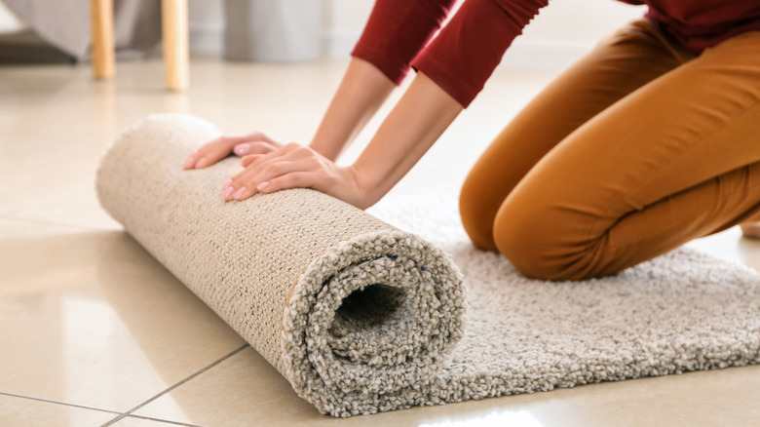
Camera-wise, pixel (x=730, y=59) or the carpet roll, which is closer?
carpet roll
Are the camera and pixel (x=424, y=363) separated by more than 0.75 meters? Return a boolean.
true
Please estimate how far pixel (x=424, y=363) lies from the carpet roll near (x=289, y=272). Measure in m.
0.21
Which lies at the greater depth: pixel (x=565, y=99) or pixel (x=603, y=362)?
pixel (x=565, y=99)
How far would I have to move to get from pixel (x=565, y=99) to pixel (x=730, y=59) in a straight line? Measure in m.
0.38
